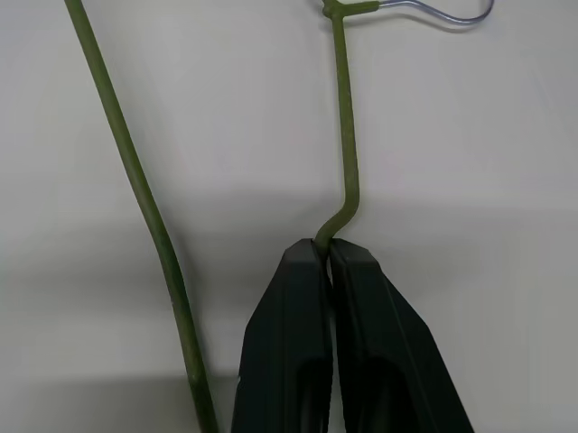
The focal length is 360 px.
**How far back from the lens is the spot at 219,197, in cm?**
9.9 cm, roughly.

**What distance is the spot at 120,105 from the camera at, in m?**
It's roughly 0.095 m from the lens.

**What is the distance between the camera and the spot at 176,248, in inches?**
It's about 3.7 in away.

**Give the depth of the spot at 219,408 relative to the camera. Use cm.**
It's 8.5 cm away.

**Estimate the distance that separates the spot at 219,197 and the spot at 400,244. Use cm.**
It's about 5.3 cm.

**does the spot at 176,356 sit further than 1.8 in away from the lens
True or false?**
true

